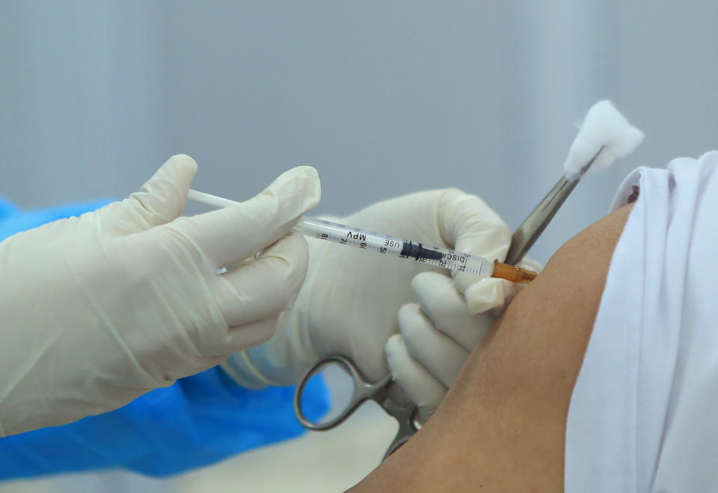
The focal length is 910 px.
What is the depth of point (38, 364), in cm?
24.1
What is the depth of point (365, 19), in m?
0.423
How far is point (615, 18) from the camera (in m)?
0.418
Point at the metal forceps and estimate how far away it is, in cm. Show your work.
Position in the image: (381, 385)
Endpoints: (316, 430), (601, 149)
Span in pixels = sqrt((601 - 316)**2 + (430 - 149)**2) = 400 px
Real span ~ 12.3 cm
Distance = focal length * real span / span in pixels = 910 * 12.3 / 400 = 28.0 cm
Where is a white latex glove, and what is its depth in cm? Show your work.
Position in the image: (372, 287)
Endpoints: (238, 381), (487, 206)
Span in pixels = sqrt((487 - 238)**2 + (381 - 206)**2) = 304 px
Real span ~ 10.6 cm
Distance = focal length * real span / span in pixels = 910 * 10.6 / 304 = 31.7 cm
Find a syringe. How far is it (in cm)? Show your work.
Position in the image: (390, 244)
Endpoints: (187, 196), (534, 277)
Span in pixels = sqrt((534 - 187)**2 + (277 - 196)**2) = 356 px
Real span ~ 10.2 cm
Distance = focal length * real span / span in pixels = 910 * 10.2 / 356 = 26.1 cm
